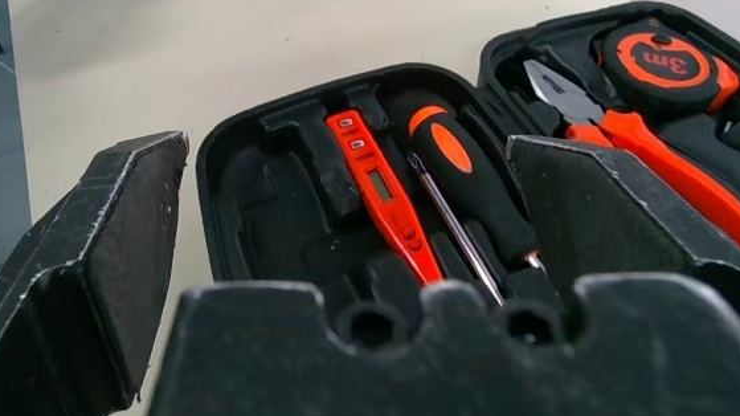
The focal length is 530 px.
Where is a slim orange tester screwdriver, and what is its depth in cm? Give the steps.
Location: (380, 195)
Edges: (367, 207), (402, 187)
Size in the image = sqrt((402 - 367)**2 + (207 - 187)**2) = 40 px
Real size ~ 1.8 cm
Distance = focal length * real size / size in the image = 530 * 1.8 / 40 = 23.9 cm
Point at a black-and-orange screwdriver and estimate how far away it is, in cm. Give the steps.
Location: (460, 162)
Edges: (448, 197), (493, 165)
Size in the image = sqrt((493 - 448)**2 + (197 - 165)**2) = 55 px
Real size ~ 2.5 cm
Distance = focal length * real size / size in the image = 530 * 2.5 / 55 = 24.1 cm
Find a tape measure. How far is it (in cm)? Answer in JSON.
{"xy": [657, 64], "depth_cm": 26.7}
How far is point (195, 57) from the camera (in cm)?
31.7
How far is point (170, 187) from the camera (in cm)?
9.2
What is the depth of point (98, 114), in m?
0.29
